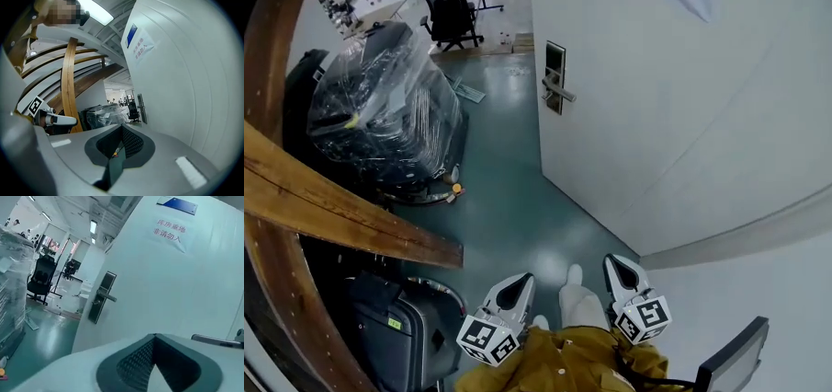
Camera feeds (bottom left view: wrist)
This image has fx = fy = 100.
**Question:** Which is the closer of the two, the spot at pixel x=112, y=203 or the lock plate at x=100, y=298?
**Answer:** lock plate at x=100, y=298

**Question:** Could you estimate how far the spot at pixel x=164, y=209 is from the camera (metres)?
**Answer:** 0.527

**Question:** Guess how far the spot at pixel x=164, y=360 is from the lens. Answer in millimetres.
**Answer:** 84

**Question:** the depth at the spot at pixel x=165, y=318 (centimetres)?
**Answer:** 51.5

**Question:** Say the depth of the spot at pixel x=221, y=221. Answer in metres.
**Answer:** 0.377

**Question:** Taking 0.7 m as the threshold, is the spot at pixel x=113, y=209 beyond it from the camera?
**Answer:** yes

